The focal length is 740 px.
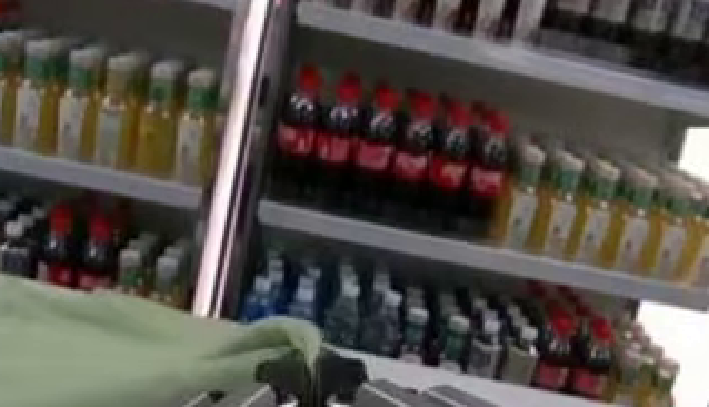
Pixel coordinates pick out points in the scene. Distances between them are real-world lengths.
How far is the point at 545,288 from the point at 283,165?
2.158 ft

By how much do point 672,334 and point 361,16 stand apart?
3.788 feet

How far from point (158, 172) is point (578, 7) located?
0.82 meters

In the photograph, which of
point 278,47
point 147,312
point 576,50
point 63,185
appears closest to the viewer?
point 147,312

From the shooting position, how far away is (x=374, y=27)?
1.33 m

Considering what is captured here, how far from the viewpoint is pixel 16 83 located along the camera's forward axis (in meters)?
1.34

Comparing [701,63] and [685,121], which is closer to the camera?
[701,63]

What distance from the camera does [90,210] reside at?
1.48m

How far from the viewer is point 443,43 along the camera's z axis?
4.389 ft

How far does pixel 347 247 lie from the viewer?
1.62 metres

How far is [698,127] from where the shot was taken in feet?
5.48

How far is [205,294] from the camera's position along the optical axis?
1286 mm

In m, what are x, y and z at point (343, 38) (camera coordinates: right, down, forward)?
(-0.026, -0.349, 1.608)

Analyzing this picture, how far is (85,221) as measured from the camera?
1.41 m

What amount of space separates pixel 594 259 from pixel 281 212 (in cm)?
60.0

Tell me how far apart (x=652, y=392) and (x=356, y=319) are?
59.6 cm

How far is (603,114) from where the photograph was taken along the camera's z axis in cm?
170.8

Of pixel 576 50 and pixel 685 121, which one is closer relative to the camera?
pixel 576 50

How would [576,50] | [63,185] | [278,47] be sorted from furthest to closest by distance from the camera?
[63,185]
[576,50]
[278,47]

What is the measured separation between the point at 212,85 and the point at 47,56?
0.30 metres

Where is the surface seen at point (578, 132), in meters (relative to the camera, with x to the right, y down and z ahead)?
(0.511, -0.160, 1.716)

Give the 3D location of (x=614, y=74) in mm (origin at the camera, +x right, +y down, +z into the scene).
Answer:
(467, -230, 1362)

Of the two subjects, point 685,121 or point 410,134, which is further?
point 685,121
